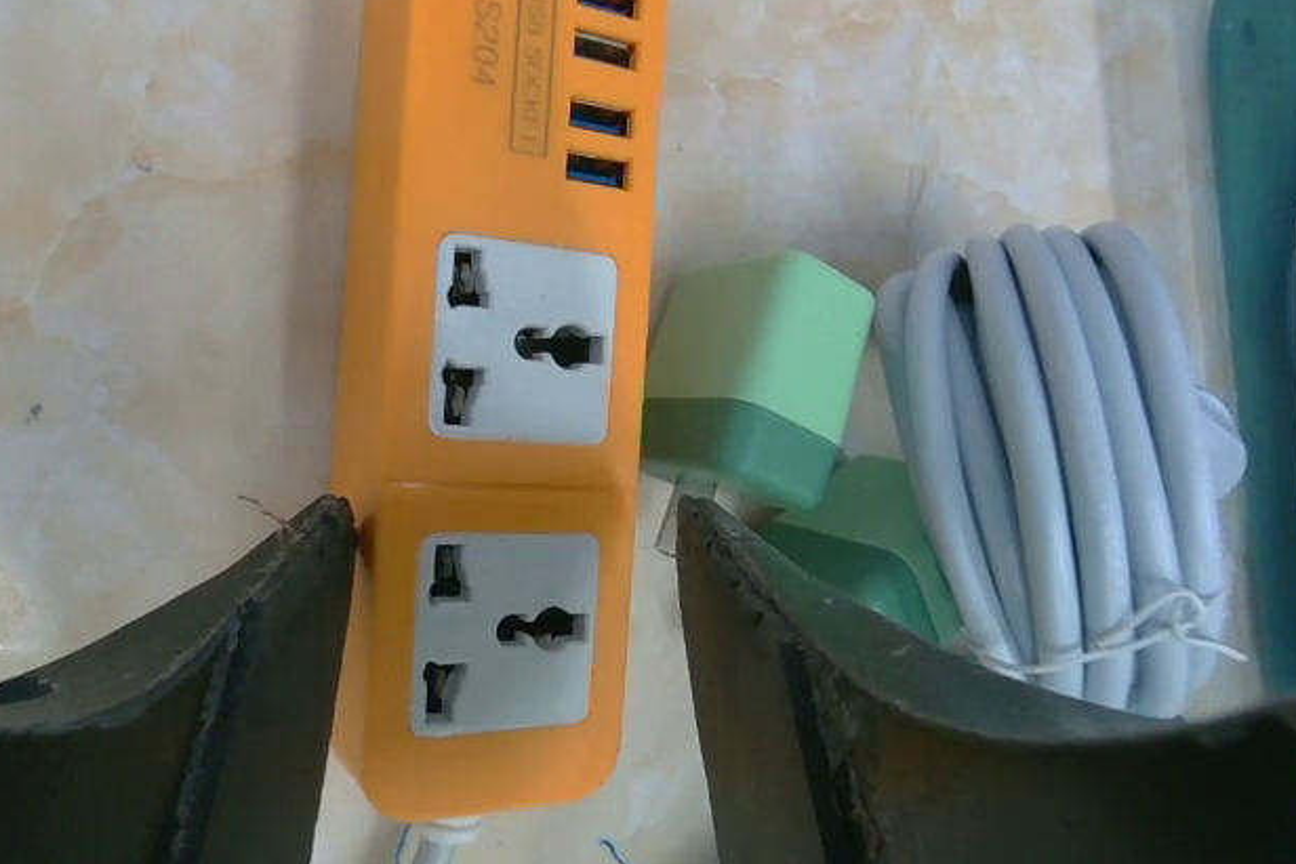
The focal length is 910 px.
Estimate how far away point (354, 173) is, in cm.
16.6
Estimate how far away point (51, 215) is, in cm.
15.3
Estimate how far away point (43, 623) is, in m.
0.154
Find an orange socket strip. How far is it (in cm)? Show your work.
Location: (514, 22)
Endpoints: (341, 347), (642, 366)
Apparent span = √((642 - 341)² + (366 - 347)²) = 302 px
Physical span ≈ 5.4 cm
Depth = focal length × physical span / apparent span = 910 × 5.4 / 302 = 16.3 cm
